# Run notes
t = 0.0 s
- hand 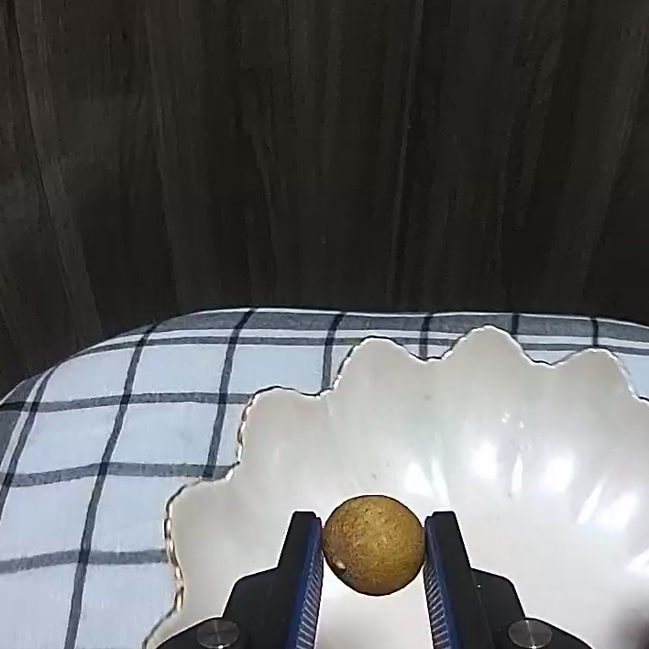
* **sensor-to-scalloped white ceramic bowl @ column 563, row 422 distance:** 0.282 metres
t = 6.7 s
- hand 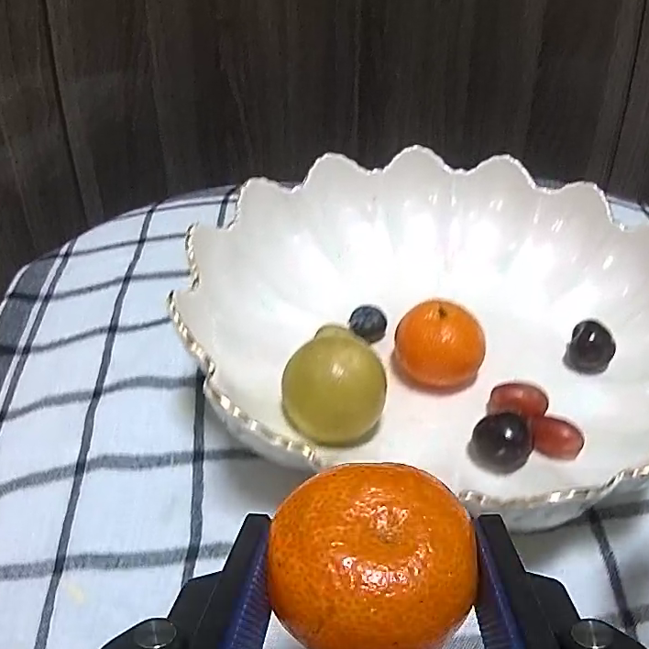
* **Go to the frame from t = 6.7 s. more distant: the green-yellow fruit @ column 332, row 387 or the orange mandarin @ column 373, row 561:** the green-yellow fruit
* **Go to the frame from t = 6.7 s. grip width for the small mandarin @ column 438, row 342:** 0.046 metres
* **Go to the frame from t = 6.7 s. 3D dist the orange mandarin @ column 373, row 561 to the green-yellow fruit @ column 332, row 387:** 0.142 metres
